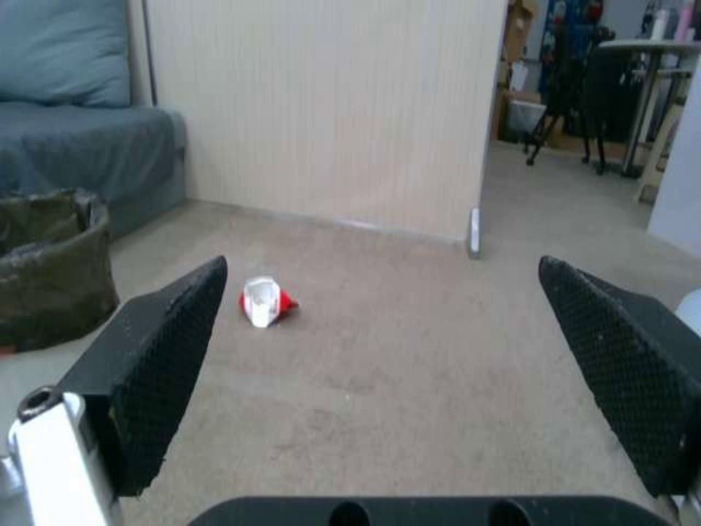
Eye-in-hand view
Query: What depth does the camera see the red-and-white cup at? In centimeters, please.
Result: 84.9 cm
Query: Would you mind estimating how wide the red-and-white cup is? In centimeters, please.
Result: 10.2 cm
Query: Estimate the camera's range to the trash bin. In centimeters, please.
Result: 47.2 cm
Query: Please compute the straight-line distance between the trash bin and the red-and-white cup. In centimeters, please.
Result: 42.9 cm
